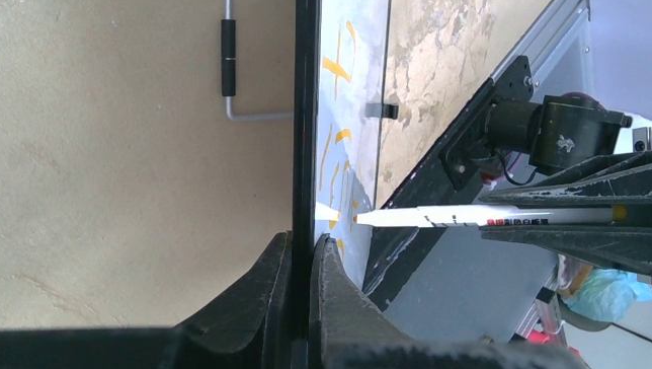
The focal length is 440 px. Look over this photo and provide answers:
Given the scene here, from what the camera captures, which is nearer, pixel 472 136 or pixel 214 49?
pixel 214 49

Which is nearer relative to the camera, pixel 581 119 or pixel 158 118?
pixel 158 118

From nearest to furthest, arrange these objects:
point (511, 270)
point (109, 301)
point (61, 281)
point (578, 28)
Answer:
point (61, 281) → point (109, 301) → point (578, 28) → point (511, 270)

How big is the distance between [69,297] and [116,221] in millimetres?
57

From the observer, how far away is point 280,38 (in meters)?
0.337

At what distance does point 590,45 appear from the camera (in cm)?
71.2

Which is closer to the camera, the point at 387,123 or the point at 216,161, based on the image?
the point at 216,161

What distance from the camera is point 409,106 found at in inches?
18.16

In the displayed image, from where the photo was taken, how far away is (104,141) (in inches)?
10.81

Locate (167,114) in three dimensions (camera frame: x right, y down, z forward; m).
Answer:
(-0.108, -0.048, 0.296)

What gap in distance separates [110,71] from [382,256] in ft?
1.099

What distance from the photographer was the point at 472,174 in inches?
22.33

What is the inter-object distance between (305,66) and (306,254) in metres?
0.051

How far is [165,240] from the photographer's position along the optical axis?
1.053 ft

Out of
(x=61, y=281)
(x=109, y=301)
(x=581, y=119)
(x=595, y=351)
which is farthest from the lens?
(x=595, y=351)

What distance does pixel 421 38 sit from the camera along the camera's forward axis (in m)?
0.444

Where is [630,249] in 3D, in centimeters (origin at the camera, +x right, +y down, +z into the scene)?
(12.4, 2.7, 17.6)

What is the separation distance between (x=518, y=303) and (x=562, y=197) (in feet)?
2.298

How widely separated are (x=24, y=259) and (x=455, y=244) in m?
0.487

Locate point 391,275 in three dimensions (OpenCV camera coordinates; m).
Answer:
(0.076, 0.106, 0.512)

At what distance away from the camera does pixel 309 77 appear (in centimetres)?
11.1

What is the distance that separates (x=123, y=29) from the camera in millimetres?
263

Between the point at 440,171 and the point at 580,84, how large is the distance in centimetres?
38.9
